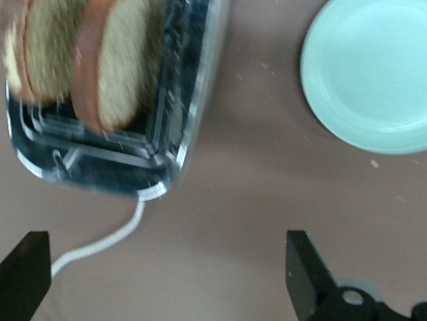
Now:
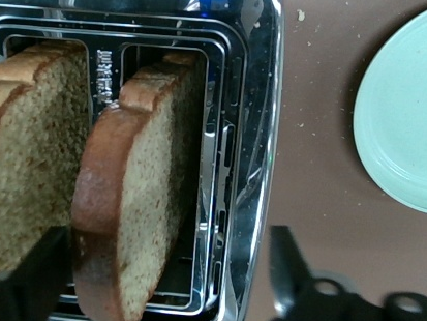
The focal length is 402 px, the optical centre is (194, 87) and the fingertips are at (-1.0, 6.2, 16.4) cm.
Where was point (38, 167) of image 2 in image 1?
[59, 26]
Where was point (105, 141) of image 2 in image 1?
out of view
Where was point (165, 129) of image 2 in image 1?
[142, 13]
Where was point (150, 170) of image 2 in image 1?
[127, 30]
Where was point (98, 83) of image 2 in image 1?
out of view
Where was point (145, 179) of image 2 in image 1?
[122, 33]
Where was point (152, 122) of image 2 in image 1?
out of view
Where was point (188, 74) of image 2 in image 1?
out of view
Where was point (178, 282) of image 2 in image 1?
[138, 126]
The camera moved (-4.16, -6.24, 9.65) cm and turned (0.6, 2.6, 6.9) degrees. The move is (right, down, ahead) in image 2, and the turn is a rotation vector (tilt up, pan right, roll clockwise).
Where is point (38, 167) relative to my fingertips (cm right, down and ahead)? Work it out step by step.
Match in image 1: (59, 26)
Lens distortion: small
Without the rotation = (59, 26) rotated by (-0.6, -2.6, -6.9) degrees = (32, 47)
Parallax in y = 47 - 167 = -120 px
Pixels from centre = 47 - 87 = -40 px
Depth = (focal length * move down - pixels from centre * move ahead) / parallax = (402 * (-6.24) - (-40) * 9.65) / (-120) = (-2508.48 - (-386)) / (-120) = -2122.48 / (-120) = 17.7 cm
Right of the camera = (x - centre x) * depth / focal length = (38 - 194) * 17.7 / 402 = -6.9 cm
Down from the camera = (y - centre y) * depth / focal length = (167 - 87) * 17.7 / 402 = 3.5 cm
Offset = (right, down, depth) - fingertips = (-6.9, 3.5, 17.7) - (-1.0, 6.2, 16.4) = (-5.9, -2.7, 1.3) cm
Between the fingers? no
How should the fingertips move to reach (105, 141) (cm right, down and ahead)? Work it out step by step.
Match in image 1: out of view, so can't triangulate
Depth: about 14.8 cm
Right of the camera = (x - centre x) * depth / focal length = (105 - 194) * 14.8 / 402 = -3.3 cm
Down from the camera = (y - centre y) * depth / focal length = (141 - 87) * 14.8 / 402 = 2.0 cm
Offset = (right, down, depth) - fingertips = (-3.3, 2.0, 14.8) - (-1.0, 6.2, 16.4) = (-2.3, -4.2, -1.6) cm
Between the fingers? no
